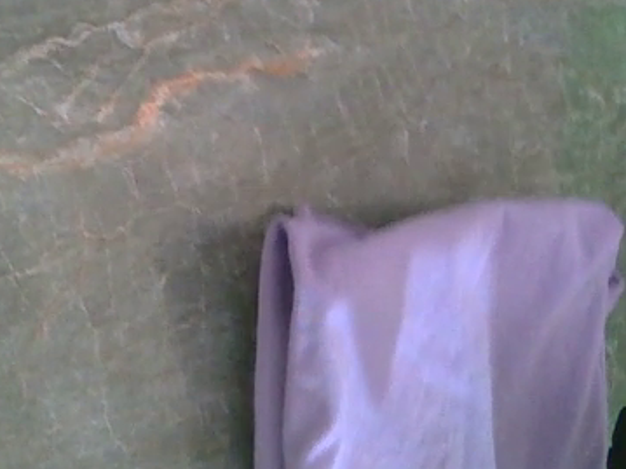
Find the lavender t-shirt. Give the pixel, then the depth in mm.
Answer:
(445, 379), 290 mm

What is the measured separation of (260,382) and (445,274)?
87 millimetres

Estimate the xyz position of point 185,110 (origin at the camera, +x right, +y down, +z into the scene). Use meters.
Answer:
(-0.048, -0.047, 0.254)

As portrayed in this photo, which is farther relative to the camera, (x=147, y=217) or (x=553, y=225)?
(x=553, y=225)

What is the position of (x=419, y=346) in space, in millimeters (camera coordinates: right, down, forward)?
(41, 43, 274)

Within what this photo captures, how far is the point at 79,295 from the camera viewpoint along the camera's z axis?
0.23 m

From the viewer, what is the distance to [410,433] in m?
0.28

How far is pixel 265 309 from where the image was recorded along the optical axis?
0.24 m

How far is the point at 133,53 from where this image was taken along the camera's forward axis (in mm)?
241

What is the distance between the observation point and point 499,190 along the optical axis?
362mm

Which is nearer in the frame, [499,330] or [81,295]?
[81,295]

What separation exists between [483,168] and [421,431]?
14.0 centimetres

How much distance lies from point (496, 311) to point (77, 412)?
0.18 metres

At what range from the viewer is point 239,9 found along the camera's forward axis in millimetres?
266

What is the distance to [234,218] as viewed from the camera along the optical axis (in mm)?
268

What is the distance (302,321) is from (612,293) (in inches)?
9.76

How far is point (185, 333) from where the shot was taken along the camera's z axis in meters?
0.26

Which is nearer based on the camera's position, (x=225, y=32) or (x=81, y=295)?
(x=81, y=295)
